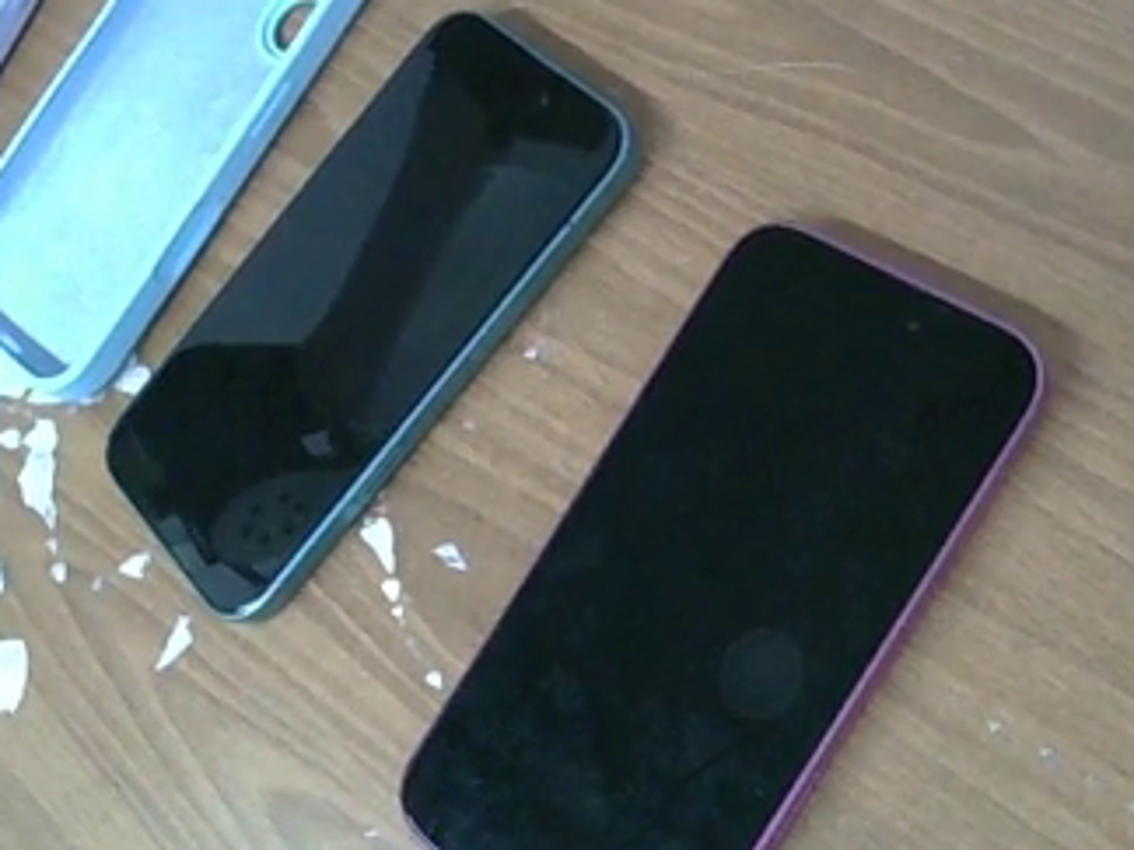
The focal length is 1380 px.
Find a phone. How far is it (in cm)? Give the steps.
Location: (481, 166)
Edges: (168, 550), (558, 69)
Apparent size = sqrt((558 - 168)^2 + (550 - 69)^2) = 619 px
Actual size ≈ 14.5 cm
Distance from the camera = focal length * actual size / apparent size = 1380 * 14.5 / 619 = 32.3 cm
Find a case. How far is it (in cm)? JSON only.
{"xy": [110, 194], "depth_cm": 37.3}
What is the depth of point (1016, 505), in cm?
25.3
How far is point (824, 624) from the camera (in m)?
0.253
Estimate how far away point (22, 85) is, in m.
0.411
